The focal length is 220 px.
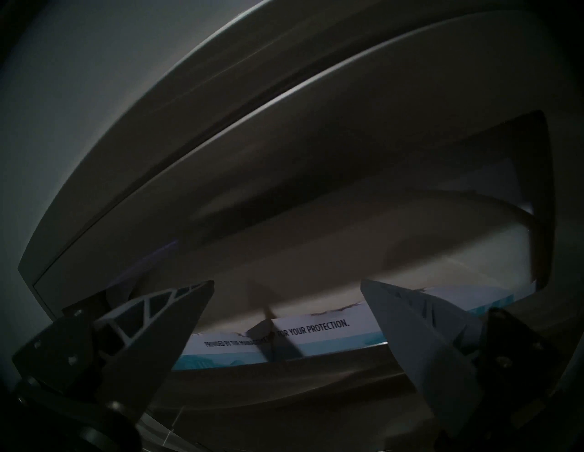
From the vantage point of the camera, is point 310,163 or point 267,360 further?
point 267,360

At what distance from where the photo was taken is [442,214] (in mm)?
95

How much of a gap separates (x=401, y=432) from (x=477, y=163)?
20.3 cm

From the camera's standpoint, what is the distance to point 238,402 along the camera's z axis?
0.558ft

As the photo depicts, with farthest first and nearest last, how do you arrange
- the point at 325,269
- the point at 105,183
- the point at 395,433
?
the point at 395,433 > the point at 325,269 > the point at 105,183

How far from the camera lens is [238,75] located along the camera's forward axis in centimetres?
6.2

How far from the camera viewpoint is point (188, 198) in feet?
0.27

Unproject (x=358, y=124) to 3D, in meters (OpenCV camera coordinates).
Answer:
(0.021, -0.029, 0.063)

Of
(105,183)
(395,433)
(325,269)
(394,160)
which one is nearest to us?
(394,160)

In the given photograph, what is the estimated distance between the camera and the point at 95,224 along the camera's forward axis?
9.8cm

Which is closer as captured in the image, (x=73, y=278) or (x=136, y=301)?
(x=136, y=301)

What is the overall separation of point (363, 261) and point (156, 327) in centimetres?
9.5

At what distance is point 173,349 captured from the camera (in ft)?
0.25

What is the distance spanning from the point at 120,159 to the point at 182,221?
0.04m

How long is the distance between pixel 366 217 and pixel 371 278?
34mm

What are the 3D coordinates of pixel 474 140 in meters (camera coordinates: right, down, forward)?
(0.072, -0.033, 0.074)

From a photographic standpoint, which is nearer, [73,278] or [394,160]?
[394,160]

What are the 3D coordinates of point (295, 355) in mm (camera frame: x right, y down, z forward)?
(4, 77, 124)

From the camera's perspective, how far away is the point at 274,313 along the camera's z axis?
0.447ft

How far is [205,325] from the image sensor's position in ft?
0.52

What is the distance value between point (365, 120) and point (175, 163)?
0.07m

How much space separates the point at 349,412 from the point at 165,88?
239 mm

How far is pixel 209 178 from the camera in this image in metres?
0.08
